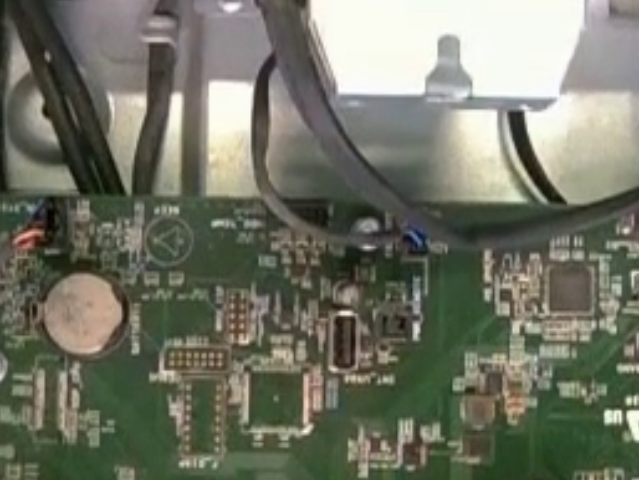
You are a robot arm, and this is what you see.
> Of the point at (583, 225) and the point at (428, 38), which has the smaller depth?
The point at (428, 38)
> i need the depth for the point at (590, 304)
Approx. 25.4cm
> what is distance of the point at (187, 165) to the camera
Approx. 26.8cm
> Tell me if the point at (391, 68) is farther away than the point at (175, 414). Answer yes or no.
No
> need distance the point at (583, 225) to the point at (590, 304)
Approx. 2.2cm
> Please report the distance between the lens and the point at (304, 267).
Approx. 25.2cm
